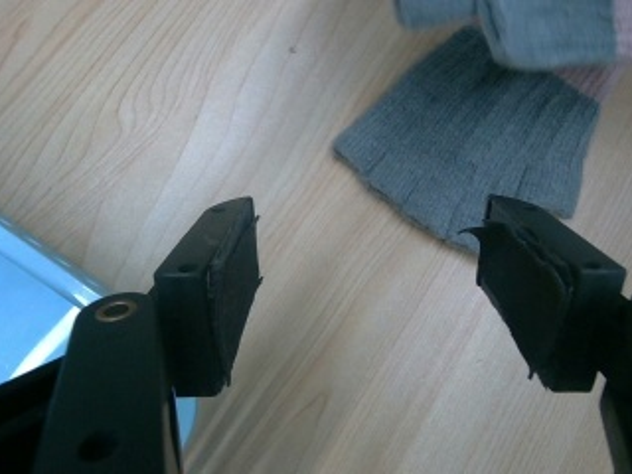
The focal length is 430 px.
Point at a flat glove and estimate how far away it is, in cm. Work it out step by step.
Pixel: (474, 149)
Opposite edges: (388, 89), (574, 206)
Apparent span = sqrt((574 - 388)^2 + (206 - 89)^2) = 220 px
Physical span: about 11.0 cm
Depth = focal length * physical span / apparent span = 430 * 11.0 / 220 = 21.5 cm
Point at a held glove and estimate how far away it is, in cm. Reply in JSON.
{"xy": [555, 24], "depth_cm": 15.2}
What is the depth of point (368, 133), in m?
0.21
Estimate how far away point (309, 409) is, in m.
0.18
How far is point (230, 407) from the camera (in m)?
0.18
